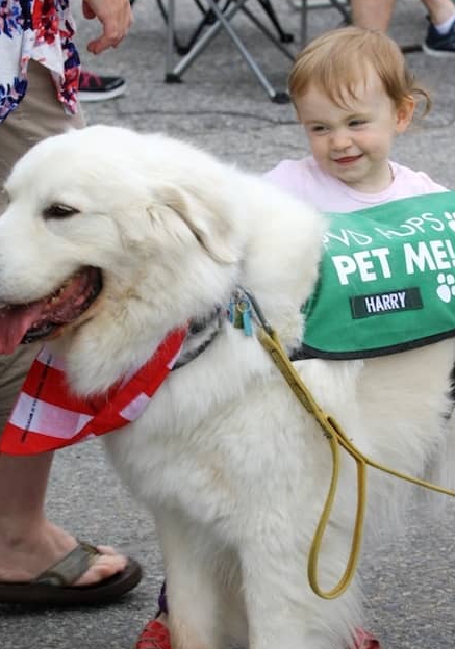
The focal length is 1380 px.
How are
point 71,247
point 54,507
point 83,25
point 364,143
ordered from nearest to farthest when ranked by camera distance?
point 71,247, point 364,143, point 54,507, point 83,25

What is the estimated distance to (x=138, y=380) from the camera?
8.49 ft

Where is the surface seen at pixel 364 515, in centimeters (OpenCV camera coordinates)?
(28, 39, 280)

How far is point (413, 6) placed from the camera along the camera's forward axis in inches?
408

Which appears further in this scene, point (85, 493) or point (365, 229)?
point (85, 493)

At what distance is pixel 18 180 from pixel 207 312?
43 cm

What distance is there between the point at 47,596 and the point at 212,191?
4.40 feet

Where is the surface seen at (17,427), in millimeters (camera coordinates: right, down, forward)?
(-421, 207, 2757)

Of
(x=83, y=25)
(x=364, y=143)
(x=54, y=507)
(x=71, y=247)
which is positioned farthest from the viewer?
(x=83, y=25)

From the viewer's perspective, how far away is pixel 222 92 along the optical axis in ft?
26.9

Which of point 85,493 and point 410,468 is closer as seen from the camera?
point 410,468

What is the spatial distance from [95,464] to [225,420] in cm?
174

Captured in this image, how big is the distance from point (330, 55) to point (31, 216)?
101 cm

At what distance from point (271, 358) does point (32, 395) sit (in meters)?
0.49

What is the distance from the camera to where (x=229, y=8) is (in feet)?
29.5

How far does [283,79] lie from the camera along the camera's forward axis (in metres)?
8.33

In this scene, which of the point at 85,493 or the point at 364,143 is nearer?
the point at 364,143

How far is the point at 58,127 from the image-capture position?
326 cm

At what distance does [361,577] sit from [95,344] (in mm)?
1129

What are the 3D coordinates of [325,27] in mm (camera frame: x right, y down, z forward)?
(690, -2093, 9759)

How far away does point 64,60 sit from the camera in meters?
3.25

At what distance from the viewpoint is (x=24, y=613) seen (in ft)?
11.2

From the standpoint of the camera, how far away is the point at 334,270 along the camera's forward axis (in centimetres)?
270
